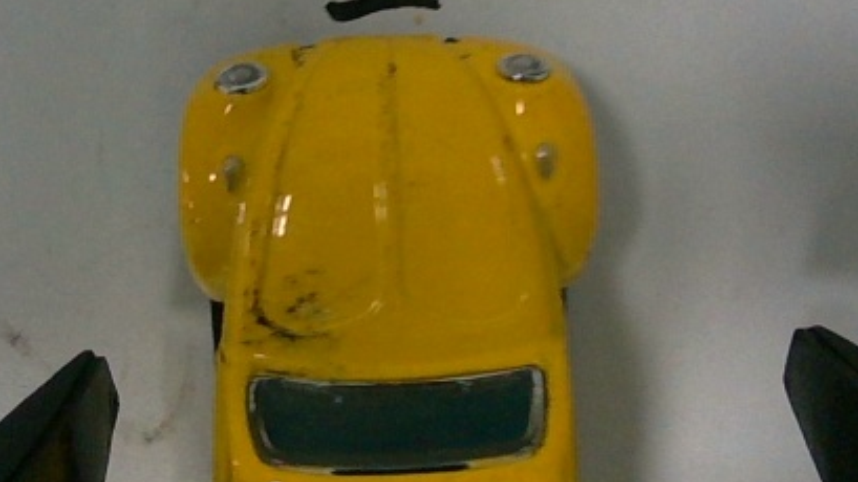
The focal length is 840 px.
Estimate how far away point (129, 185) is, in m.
0.112
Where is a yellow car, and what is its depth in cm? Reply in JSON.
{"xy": [391, 191], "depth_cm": 8.4}
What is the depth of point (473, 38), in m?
0.103
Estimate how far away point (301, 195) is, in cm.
8.5
